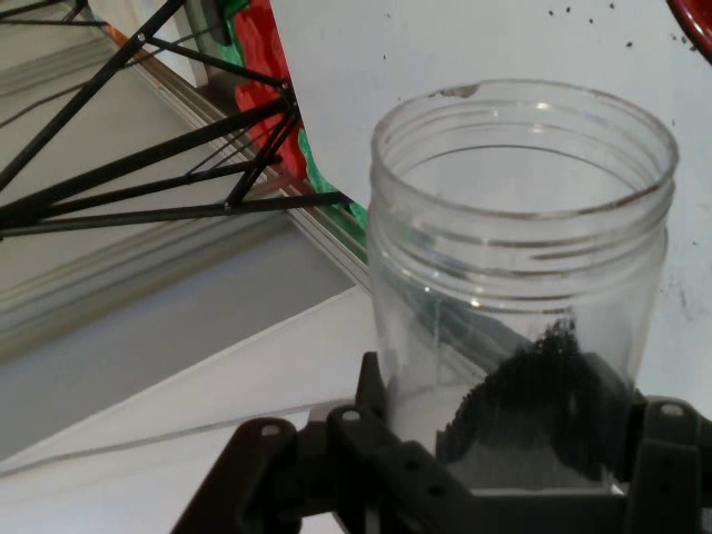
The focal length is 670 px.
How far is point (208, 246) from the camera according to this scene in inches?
44.97

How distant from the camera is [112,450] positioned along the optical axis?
2.688ft

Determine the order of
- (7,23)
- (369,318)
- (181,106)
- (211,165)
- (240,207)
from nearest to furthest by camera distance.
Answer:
(240,207) → (369,318) → (211,165) → (181,106) → (7,23)

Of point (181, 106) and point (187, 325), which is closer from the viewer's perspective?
point (187, 325)

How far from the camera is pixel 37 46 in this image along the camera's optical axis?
2.788 meters

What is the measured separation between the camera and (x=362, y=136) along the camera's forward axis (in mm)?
678

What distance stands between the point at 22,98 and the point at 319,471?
2.561m

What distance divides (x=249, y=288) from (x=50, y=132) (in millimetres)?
356

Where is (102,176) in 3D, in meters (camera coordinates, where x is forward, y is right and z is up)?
(0.852, -0.318, 0.115)

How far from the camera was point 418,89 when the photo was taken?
0.535 meters

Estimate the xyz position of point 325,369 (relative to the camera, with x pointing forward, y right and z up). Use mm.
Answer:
(860, -39, -132)

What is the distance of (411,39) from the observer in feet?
1.681

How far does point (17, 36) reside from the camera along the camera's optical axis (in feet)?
9.623

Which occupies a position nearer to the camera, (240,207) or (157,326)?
(240,207)

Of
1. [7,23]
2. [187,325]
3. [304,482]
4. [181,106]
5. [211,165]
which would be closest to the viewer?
[304,482]

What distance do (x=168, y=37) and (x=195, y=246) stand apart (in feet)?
1.542

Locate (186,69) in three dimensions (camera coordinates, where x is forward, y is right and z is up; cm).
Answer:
(131.6, -32.9, 38.5)

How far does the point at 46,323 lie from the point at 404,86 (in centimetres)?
75.6

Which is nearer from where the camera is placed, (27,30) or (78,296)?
(78,296)

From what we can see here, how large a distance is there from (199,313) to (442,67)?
65.4cm

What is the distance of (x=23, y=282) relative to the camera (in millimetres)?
1080

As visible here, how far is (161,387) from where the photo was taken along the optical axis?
2.930 feet

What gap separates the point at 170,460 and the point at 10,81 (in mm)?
2218
